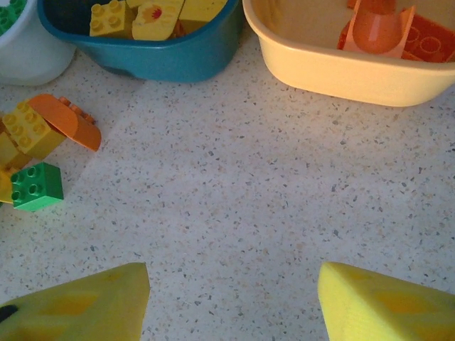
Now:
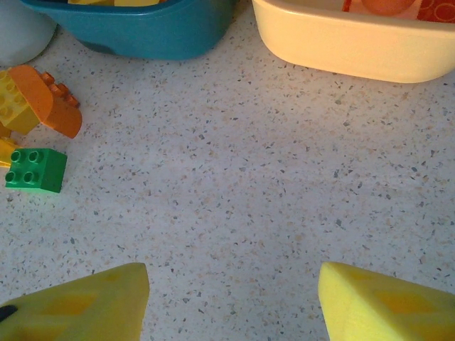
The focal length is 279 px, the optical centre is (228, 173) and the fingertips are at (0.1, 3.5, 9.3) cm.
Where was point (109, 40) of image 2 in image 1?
[127, 65]
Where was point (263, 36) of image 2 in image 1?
[268, 64]
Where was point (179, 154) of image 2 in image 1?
[190, 169]
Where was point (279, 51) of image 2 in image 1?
[281, 77]
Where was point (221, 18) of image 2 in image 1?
[229, 46]
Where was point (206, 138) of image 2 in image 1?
[215, 155]
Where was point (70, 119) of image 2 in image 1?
[90, 136]
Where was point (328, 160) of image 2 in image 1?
[326, 176]
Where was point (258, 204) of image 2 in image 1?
[263, 216]
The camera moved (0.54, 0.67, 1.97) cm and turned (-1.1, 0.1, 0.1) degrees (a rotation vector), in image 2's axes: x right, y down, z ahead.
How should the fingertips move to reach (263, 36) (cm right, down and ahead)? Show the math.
Same point in image 1: (268, 64)
Lens distortion: small
Corrected for the turn = (268, 64) rotated by (1.1, -0.1, -0.1) degrees = (268, 58)
Parallax in y = 58 - 36 = 22 px
Pixels from centre = 58 - 173 = -115 px
Depth = (focal length * move down - pixels from centre * move ahead) / parallax = (279 * 0.67 - (-115) * 1.97) / 22 = (186.93 - (-226.55)) / 22 = 413.48 / 22 = 18.8 cm
Right of the camera = (x - centre x) * depth / focal length = (263 - 228) * 18.8 / 279 = 2.4 cm
Down from the camera = (y - centre y) * depth / focal length = (36 - 173) * 18.8 / 279 = -9.2 cm
Offset = (right, down, depth) - fingertips = (2.4, -9.2, 18.8) - (0.1, 3.5, 9.3) = (2.3, -12.7, 9.5) cm
Would the fingertips close on that exact spot? no
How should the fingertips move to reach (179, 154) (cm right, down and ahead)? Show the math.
Same point in image 1: (190, 169)
Lens distortion: small, but the point shifts too little to triangulate reliably
Depth by eye ~ 20.8 cm
Right of the camera = (x - centre x) * depth / focal length = (179 - 228) * 20.8 / 279 = -3.7 cm
Down from the camera = (y - centre y) * depth / focal length = (154 - 173) * 20.8 / 279 = -1.4 cm
Offset = (right, down, depth) - fingertips = (-3.7, -1.4, 20.8) - (0.1, 3.5, 9.3) = (-3.8, -4.9, 11.5) cm
Would the fingertips close on that exact spot? no
